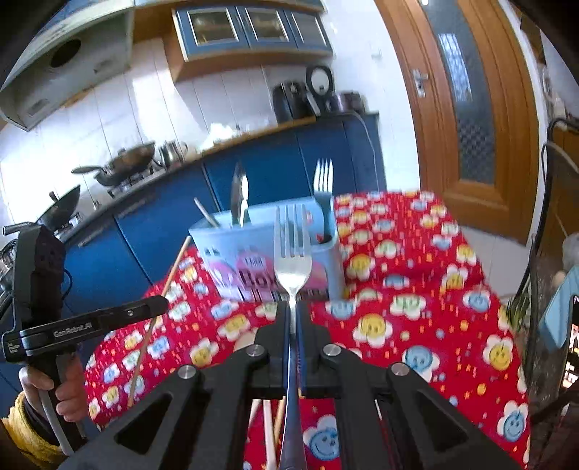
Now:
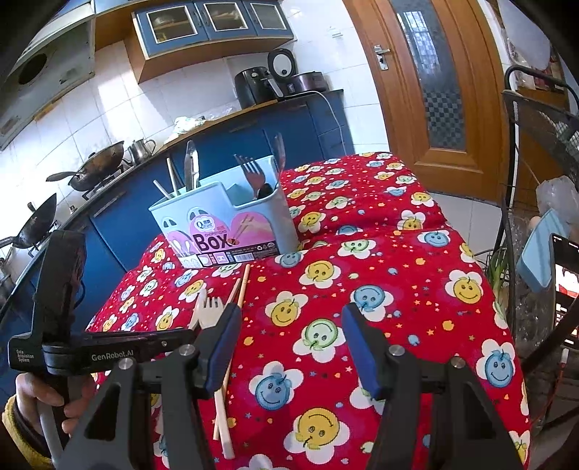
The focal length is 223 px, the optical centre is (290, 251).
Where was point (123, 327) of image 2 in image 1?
[150, 350]
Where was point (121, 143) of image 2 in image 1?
[153, 143]
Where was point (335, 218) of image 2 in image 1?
[384, 266]
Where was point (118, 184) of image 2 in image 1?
[147, 187]
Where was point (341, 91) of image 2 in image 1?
[377, 114]
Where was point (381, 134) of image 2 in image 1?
[413, 162]
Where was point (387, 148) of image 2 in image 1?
[418, 177]
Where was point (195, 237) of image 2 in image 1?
[242, 272]
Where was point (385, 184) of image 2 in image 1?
[431, 233]
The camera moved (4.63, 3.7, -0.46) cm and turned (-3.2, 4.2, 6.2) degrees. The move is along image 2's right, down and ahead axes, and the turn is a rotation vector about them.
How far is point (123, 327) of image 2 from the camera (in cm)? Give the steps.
Same point in image 1: (150, 350)
Lens distortion: too large to triangulate
Depth ≈ 25.1 cm
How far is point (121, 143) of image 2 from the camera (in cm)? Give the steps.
Same point in image 1: (153, 143)
Lens distortion: too large to triangulate
Depth ≈ 68.7 cm
